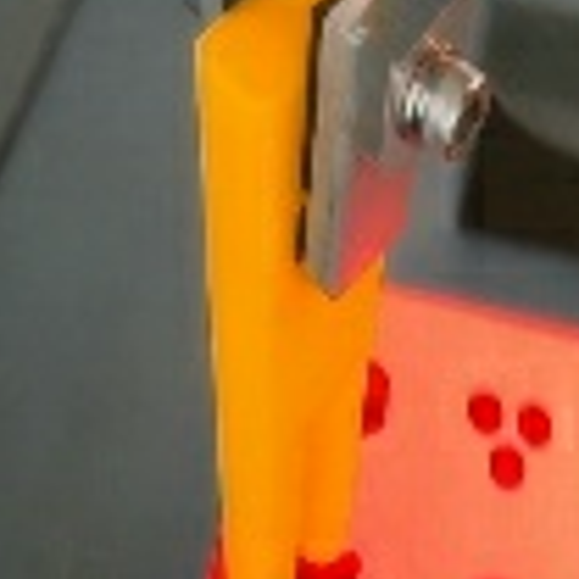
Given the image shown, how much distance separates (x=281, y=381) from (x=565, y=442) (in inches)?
8.82

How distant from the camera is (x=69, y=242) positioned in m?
0.454

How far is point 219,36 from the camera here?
0.413 ft

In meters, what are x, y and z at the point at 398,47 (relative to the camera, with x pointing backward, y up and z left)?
(-0.110, 0.022, -0.013)

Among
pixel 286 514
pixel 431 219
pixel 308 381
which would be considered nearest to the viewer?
pixel 308 381

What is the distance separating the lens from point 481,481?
345mm

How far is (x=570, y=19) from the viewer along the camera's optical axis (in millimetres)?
492

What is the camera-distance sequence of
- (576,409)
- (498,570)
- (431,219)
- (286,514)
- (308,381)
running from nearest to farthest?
(308,381)
(286,514)
(498,570)
(576,409)
(431,219)

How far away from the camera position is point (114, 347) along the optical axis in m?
0.425

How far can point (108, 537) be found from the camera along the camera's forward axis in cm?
38.0

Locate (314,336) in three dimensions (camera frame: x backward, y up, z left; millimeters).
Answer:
(-168, -7, -5)

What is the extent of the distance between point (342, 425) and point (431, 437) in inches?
6.04

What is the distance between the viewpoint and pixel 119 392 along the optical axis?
41.4 centimetres

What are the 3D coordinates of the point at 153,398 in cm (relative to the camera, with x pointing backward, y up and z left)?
(-41.3, -3.9, 6.5)

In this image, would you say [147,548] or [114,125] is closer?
[147,548]

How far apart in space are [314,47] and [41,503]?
0.301m

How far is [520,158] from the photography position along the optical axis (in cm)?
42.8

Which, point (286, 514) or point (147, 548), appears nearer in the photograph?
point (286, 514)

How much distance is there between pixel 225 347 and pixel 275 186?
0.037m

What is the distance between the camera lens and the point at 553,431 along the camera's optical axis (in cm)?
35.7

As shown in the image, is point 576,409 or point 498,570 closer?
point 498,570

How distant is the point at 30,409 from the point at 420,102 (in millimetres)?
334

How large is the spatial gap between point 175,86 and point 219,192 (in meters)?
0.385
